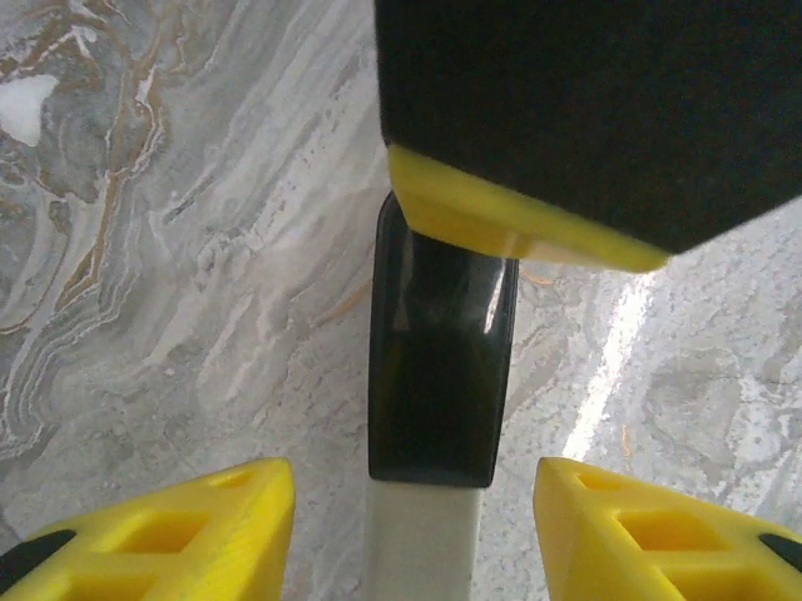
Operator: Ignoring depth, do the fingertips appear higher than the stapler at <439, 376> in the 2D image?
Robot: no
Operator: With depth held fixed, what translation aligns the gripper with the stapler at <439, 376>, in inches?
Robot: 0.2 inches to the right; 0.4 inches up
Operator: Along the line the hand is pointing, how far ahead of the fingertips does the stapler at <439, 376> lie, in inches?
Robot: 0.9 inches
